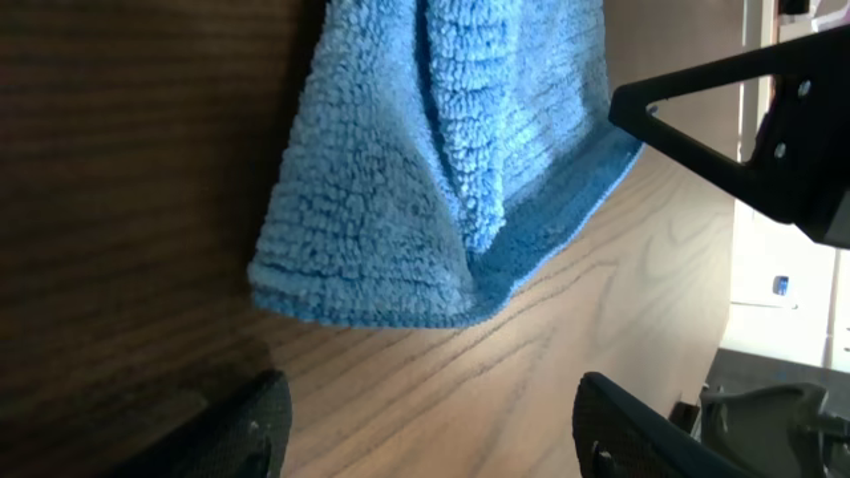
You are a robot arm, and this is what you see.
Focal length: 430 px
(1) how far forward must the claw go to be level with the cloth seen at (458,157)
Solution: 3.5 centimeters along the approach axis.
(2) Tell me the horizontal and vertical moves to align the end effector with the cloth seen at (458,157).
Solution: 0.9 centimeters to the right and 4.3 centimeters up, roughly.
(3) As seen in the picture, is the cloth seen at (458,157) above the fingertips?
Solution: Yes.
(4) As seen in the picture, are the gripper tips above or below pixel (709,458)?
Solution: The gripper tips appear above pixel (709,458) in the picture.
